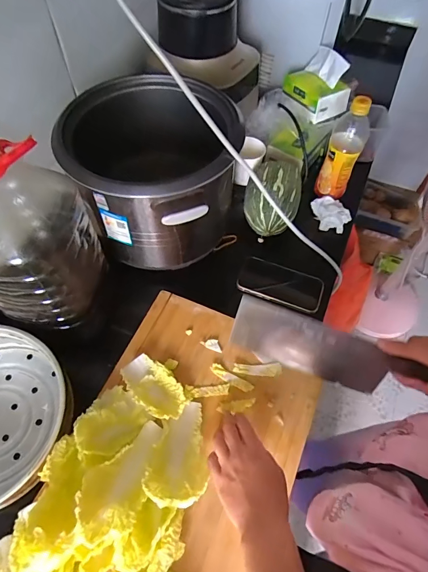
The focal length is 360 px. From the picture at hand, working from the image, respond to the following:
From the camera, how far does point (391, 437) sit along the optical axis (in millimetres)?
406

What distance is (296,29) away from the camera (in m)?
0.76

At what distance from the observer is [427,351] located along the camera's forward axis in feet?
1.38

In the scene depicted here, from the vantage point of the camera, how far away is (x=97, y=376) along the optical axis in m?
0.66

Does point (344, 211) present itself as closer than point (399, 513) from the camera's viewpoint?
No

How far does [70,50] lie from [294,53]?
481 millimetres

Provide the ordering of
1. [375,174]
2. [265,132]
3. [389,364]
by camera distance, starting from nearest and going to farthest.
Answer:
[389,364] → [265,132] → [375,174]

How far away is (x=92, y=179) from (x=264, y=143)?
1.339 ft

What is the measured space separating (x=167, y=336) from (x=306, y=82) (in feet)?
1.94

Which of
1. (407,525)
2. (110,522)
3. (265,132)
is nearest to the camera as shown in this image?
(407,525)

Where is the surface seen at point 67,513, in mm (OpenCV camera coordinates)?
(-166, 258, 408)

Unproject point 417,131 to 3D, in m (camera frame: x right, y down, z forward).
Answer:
(0.765, -0.582, 1.350)

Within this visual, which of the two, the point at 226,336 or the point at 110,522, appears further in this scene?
the point at 226,336

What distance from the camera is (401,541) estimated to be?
0.30m

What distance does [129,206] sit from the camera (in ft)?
1.63

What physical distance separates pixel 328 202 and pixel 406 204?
0.95 meters

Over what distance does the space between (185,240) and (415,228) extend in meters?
1.08

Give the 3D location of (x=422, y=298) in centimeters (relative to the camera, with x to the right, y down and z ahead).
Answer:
(84.1, 5.2, 145.2)

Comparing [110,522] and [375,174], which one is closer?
[110,522]

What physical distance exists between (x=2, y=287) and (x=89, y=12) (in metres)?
0.53

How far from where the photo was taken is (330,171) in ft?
2.30

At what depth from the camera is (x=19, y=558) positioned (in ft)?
1.15

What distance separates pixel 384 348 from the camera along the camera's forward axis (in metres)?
0.43
